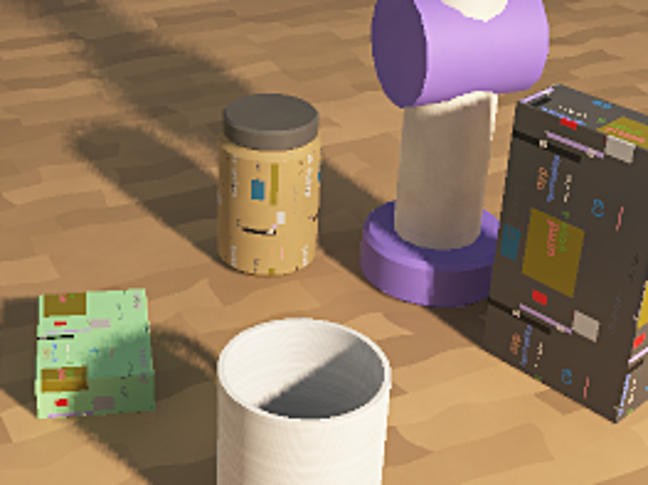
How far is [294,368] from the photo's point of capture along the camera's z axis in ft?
2.02

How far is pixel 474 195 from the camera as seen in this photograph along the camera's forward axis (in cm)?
77.5

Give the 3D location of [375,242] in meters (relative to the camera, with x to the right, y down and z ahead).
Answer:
(0.034, 0.000, 0.794)

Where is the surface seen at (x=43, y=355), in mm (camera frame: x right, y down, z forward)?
(-164, 66, 675)

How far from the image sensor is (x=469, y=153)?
0.75m

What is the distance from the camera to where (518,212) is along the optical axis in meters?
0.69

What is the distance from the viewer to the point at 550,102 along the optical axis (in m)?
0.66

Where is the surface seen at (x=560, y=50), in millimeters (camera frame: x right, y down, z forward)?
(240, -196, 1208)

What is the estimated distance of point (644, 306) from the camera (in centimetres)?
65.5

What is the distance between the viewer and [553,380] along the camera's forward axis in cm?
71.7

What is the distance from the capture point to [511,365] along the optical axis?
738mm

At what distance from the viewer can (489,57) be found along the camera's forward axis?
712 mm
